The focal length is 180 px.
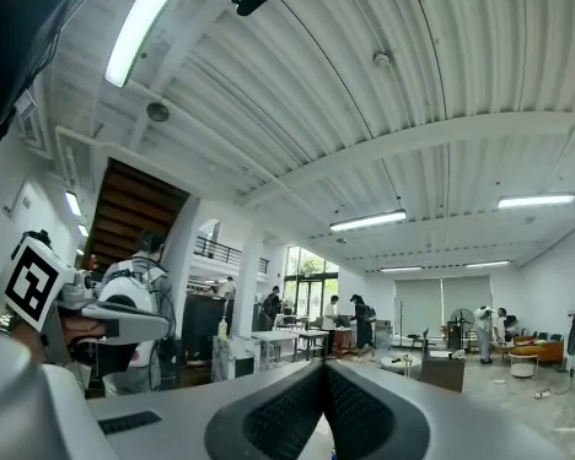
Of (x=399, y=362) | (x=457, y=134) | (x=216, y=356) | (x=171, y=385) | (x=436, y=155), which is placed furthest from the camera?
(x=399, y=362)

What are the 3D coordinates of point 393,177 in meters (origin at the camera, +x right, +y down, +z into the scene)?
(1.293, -0.711, 2.084)

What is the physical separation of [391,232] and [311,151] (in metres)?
2.173

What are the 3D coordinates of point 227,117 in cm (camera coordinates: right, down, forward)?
(-61.0, -111.5, 176.4)

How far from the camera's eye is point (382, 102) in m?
1.339

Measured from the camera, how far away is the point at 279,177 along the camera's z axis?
2.475 m

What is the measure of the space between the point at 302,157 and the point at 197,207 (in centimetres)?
159.7

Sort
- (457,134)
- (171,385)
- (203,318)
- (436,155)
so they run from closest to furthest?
(457,134)
(171,385)
(436,155)
(203,318)

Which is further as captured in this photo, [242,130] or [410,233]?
[410,233]

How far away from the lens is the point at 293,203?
9.844 feet

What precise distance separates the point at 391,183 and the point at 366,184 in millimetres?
327

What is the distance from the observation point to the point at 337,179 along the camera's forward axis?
235.9 centimetres

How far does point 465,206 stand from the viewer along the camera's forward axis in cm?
211.1

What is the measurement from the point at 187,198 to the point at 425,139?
3.149 m

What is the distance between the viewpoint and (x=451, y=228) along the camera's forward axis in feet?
8.295

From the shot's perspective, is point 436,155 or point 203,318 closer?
point 436,155

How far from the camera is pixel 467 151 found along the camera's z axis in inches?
54.49

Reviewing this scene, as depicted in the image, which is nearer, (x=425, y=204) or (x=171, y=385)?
(x=171, y=385)

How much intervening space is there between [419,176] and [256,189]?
2.200m

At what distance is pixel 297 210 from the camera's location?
317.8 centimetres

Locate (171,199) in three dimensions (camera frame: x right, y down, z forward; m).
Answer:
(-1.782, -0.508, 2.767)

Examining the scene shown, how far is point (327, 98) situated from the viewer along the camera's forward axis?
145.4cm

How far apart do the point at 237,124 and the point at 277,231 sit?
1.979 metres
